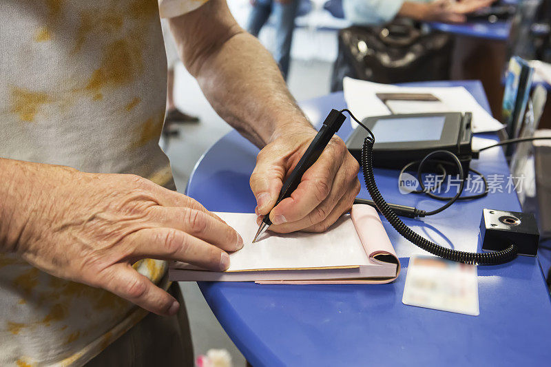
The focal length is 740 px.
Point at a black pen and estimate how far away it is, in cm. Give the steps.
Pixel: (306, 162)
Endpoints: (253, 242), (339, 112)
Size in the image = sqrt((339 - 253)**2 + (242 - 112)**2) = 156 px
True size ~ 14.6 cm
Depth = focal length * true size / size in the image = 740 * 14.6 / 156 = 69.3 cm
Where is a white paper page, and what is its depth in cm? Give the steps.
Pixel: (446, 95)
Endpoints: (344, 92), (501, 124)
Size in the image = sqrt((501 - 344)**2 + (124 - 92)**2) = 160 px
True size ~ 23.3 cm
Depth = focal length * true size / size in the image = 740 * 23.3 / 160 = 107.8 cm
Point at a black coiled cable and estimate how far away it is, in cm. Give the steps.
Pixel: (408, 231)
Endpoints: (340, 111), (494, 264)
Size in the image = sqrt((494 - 340)**2 + (264 - 111)**2) = 217 px
True size ~ 19.9 cm
Depth = focal length * true size / size in the image = 740 * 19.9 / 217 = 67.9 cm
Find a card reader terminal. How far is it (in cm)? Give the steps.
Pixel: (415, 138)
Endpoints: (346, 142), (470, 135)
Size in the image = sqrt((470 - 346)**2 + (142 - 135)**2) = 124 px
True size ~ 14.5 cm
Depth = focal length * true size / size in the image = 740 * 14.5 / 124 = 86.5 cm
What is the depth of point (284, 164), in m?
0.712
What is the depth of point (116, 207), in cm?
61.5
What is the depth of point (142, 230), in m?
0.607
